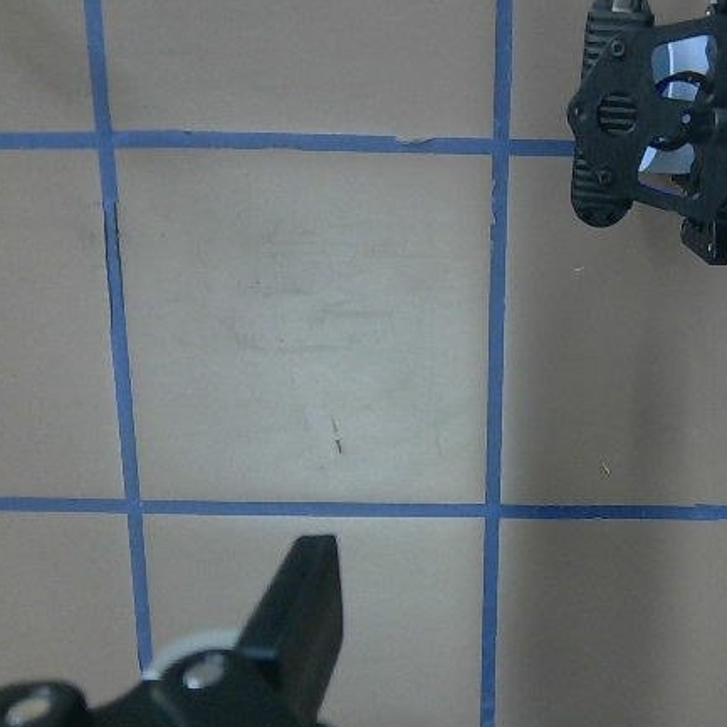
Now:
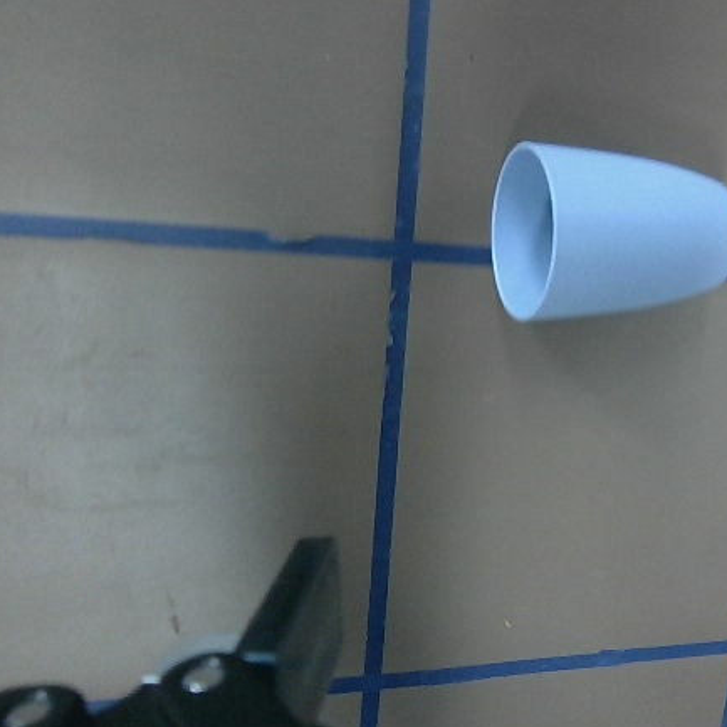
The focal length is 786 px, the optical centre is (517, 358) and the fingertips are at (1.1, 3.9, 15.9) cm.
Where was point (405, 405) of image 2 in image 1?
[508, 274]
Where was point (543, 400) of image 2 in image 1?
[629, 271]
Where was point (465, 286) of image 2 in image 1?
[554, 174]
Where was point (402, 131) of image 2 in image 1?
[496, 51]
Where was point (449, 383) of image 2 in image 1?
[544, 256]
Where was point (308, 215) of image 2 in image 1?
[425, 121]
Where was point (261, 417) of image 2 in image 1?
[396, 282]
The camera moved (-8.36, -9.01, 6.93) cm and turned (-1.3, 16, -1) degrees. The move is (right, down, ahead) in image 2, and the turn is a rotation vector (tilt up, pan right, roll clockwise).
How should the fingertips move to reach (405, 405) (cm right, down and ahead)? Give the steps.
Same point in image 1: (508, 274)
Lens distortion: small
Corrected for the turn = (508, 274) rotated by (1.3, -16, 1) degrees = (283, 250)
Parallax in y = 250 - 405 = -155 px
Pixels from centre = 250 - 358 = -108 px
Depth = (focal length * move down - pixels from centre * move ahead) / parallax = (786 * (-9.01) - (-108) * 6.93) / (-155) = (-7081.86 - (-748.44)) / (-155) = -6333.42 / (-155) = 40.9 cm
Right of the camera = (x - centre x) * depth / focal length = (405 - 517) * 40.9 / 786 = -5.8 cm
Down from the camera = (y - centre y) * depth / focal length = (405 - 358) * 40.9 / 786 = 2.4 cm
From the fingertips = (right, down, depth) - fingertips = (-5.8, 2.4, 40.9) - (1.1, 3.9, 15.9) = (-6.9, -1.5, 25.0) cm
Between the fingers? no
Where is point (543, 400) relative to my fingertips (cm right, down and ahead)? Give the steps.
Same point in image 1: (629, 271)
Lens distortion: small
Corrected for the turn = (629, 271) rotated by (1.3, -16, 1) degrees = (410, 253)
Parallax in y = 253 - 400 = -147 px
Pixels from centre = 253 - 358 = -105 px
Depth = (focal length * move down - pixels from centre * move ahead) / parallax = (786 * (-9.01) - (-105) * 6.93) / (-147) = (-7081.86 - (-727.65)) / (-147) = -6354.21 / (-147) = 43.2 cm
Right of the camera = (x - centre x) * depth / focal length = (543 - 517) * 43.2 / 786 = 1.4 cm
Down from the camera = (y - centre y) * depth / focal length = (400 - 358) * 43.2 / 786 = 2.3 cm
From the fingertips = (right, down, depth) - fingertips = (1.4, 2.3, 43.2) - (1.1, 3.9, 15.9) = (0.3, -1.6, 27.3) cm
Between the fingers? no
